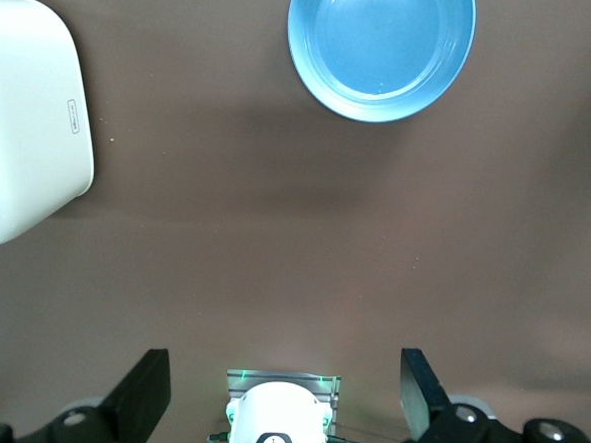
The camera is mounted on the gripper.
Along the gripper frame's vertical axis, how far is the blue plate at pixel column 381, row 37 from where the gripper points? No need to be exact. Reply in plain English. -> The up/down offset of the blue plate at pixel column 381, row 37 from the tool axis, in the gripper's own frame, is 23 cm up.
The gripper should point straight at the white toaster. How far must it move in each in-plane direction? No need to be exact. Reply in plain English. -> Centering the claw on the white toaster means moving it 26 cm left and 13 cm up.
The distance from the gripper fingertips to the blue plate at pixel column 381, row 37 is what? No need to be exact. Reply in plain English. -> Distance from the claw tips to the blue plate is estimated at 38 cm.
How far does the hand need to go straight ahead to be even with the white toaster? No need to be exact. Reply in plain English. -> Measured along the approach axis, the fingertips are short of the white toaster by 21 cm.
